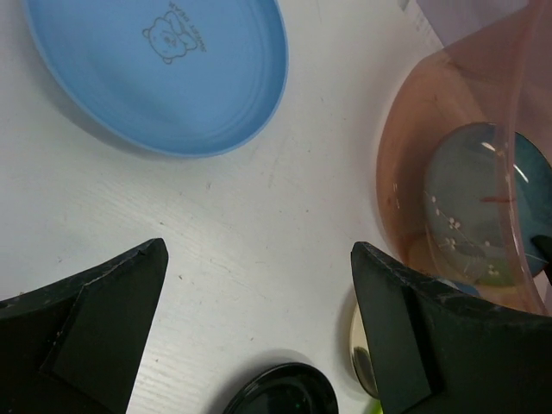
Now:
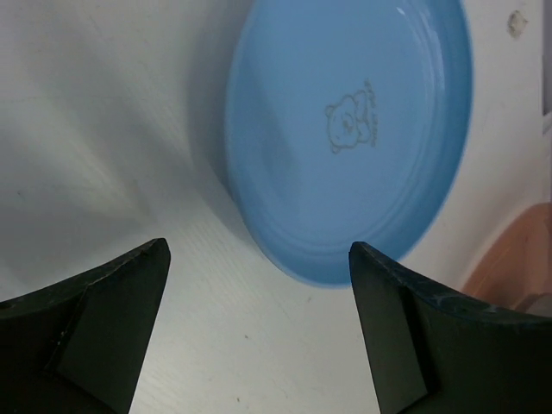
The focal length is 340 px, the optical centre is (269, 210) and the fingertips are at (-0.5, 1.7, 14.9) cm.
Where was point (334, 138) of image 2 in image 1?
[162, 52]
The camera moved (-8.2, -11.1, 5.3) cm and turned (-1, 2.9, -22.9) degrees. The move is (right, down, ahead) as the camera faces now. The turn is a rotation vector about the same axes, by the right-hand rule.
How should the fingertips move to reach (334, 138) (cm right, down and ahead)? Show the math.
Same point in image 1: (162, 52)
Lens distortion: small
With the camera's turn undone = (162, 52) rotated by (1, -2.9, 22.9) degrees = (215, 9)
Disparity in y = 9 − 138 = -129 px
Pixels from centre = 9 − 210 = -201 px
Depth = (focal length × move down − pixels from centre × move ahead) / disparity = (340 × (-11.1) − (-201) × 5.3) / (-129) = (-3774 − (-1065.3)) / (-129) = -2708.7 / (-129) = 21.0 cm
Right of the camera = (x − centre x) × depth / focal length = (334 − 269) × 21.0 / 340 = 4.0 cm
Down from the camera = (y − centre y) × depth / focal length = (138 − 210) × 21.0 / 340 = -4.4 cm
From the fingertips = (right, down, depth) − fingertips = (4.0, -4.4, 21.0) − (-0.5, 1.7, 14.9) = (4.5, -6.1, 6.1) cm
Between the fingers? no
